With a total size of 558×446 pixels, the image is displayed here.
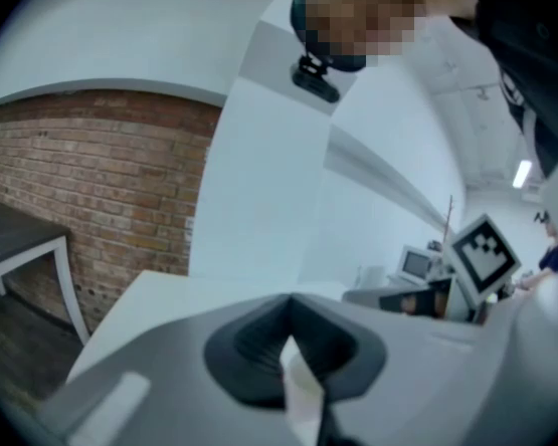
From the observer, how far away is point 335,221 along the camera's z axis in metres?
0.856

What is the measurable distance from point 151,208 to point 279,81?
691 mm

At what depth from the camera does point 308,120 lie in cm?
50.0

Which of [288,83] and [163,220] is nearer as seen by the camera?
[288,83]

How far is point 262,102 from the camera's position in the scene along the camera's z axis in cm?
43.5

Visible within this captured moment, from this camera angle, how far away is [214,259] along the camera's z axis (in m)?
0.469

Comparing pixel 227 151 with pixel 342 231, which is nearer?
pixel 227 151

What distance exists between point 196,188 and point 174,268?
14.53 inches

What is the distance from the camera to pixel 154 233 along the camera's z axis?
1.788 feet

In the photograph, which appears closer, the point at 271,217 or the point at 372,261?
the point at 271,217

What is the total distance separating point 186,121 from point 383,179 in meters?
1.275

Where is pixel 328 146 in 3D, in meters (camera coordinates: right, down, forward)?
(0.270, -0.427, 0.756)

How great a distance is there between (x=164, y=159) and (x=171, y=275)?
0.454 metres

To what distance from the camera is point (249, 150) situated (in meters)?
0.452

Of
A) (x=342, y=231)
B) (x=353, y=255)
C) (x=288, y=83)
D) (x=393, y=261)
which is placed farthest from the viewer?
(x=393, y=261)

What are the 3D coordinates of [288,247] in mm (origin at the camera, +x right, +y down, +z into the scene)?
(33, 91, 553)

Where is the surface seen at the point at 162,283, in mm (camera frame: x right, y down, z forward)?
(-338, 177, 367)

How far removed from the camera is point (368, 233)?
99.7 cm

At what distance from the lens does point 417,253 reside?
80.1 cm

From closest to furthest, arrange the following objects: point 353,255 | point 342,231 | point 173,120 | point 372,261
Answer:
1. point 173,120
2. point 342,231
3. point 353,255
4. point 372,261

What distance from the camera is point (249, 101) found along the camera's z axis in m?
0.421

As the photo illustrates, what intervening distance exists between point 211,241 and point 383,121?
1.134 meters

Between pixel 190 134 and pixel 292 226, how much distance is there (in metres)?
0.566
